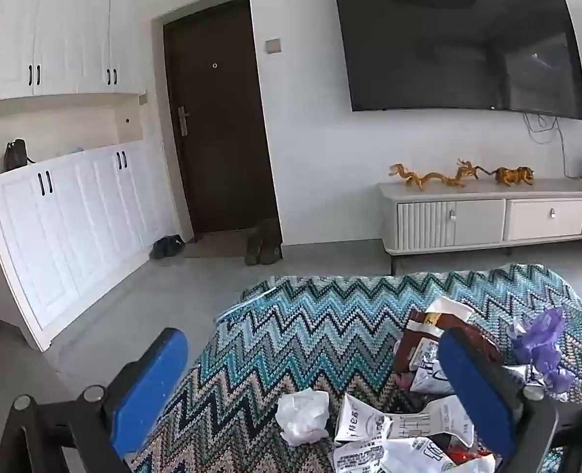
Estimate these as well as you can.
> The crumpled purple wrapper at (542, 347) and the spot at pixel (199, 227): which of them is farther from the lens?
the spot at pixel (199, 227)
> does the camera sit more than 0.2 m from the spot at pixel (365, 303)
yes
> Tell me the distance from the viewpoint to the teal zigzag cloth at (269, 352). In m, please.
~0.38 m
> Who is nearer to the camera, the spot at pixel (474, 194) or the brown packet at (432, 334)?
the brown packet at (432, 334)
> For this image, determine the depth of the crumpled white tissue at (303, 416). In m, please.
~0.25 m
